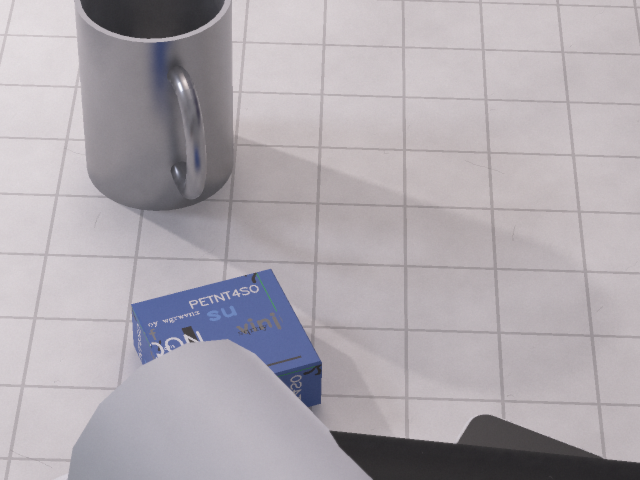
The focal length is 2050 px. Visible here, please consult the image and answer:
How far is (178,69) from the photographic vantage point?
3.325 ft

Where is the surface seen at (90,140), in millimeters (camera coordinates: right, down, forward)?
(-120, -52, 1073)

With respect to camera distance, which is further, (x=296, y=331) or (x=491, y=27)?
(x=491, y=27)

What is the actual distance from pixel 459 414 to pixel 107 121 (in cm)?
23.8

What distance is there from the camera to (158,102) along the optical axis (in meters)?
1.031

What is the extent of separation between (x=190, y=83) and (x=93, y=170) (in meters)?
0.105

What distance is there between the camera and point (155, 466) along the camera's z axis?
0.567 meters

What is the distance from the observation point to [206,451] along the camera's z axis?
1.851ft

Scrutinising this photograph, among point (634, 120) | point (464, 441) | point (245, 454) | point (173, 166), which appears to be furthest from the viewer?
point (634, 120)

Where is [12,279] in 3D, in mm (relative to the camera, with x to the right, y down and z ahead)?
(-156, 20, 1039)

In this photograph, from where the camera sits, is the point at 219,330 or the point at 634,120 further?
the point at 634,120

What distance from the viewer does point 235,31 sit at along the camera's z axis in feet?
3.925

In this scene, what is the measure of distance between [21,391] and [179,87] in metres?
0.167

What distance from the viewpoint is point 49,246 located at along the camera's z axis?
3.471 feet

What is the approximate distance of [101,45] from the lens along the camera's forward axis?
3.333ft

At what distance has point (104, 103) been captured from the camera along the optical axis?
3.417ft

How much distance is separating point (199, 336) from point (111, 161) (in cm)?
13.9

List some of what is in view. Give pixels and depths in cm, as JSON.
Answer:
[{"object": "mug", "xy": [156, 99], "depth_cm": 102.9}]
